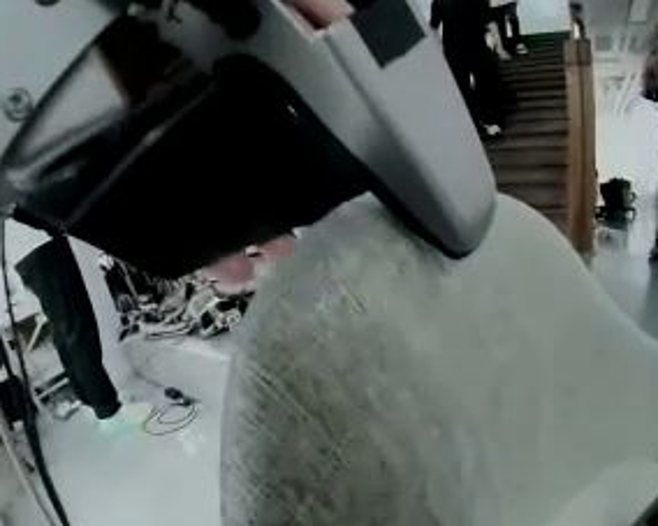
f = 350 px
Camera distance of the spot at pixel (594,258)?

Approximately 174.0 cm.

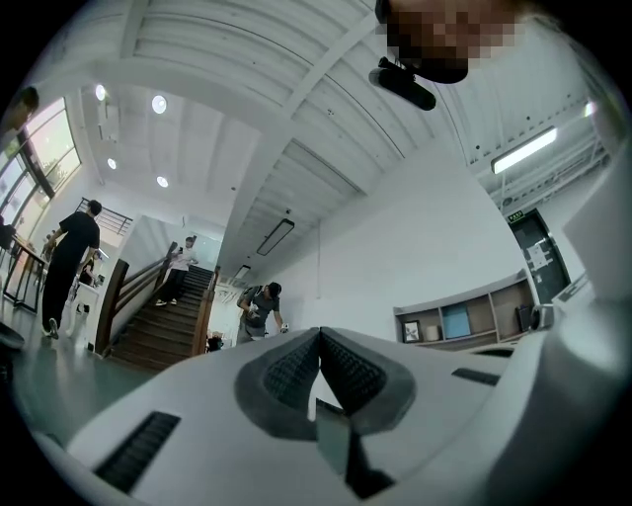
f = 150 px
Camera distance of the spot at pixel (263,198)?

Approximately 197.9 cm.

